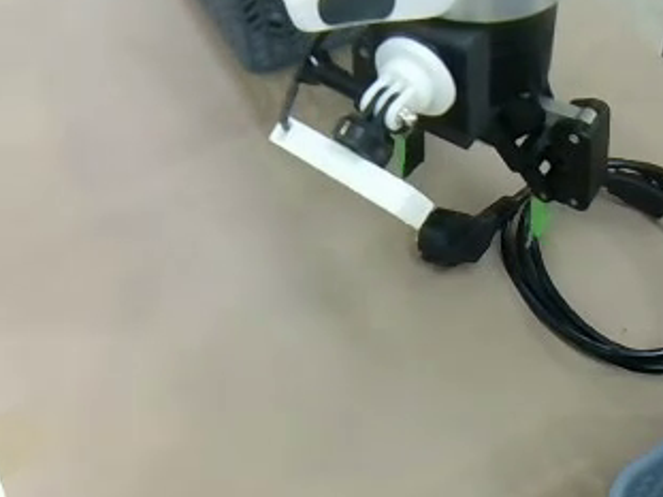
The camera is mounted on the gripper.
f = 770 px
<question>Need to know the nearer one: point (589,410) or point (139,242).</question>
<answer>point (589,410)</answer>
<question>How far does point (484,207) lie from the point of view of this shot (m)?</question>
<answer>Point (484,207) sits about 0.528 meters away.</answer>
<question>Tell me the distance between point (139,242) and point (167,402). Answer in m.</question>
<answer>About 0.128 meters.</answer>
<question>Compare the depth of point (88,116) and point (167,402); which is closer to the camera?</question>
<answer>Point (167,402), by the look of it.</answer>
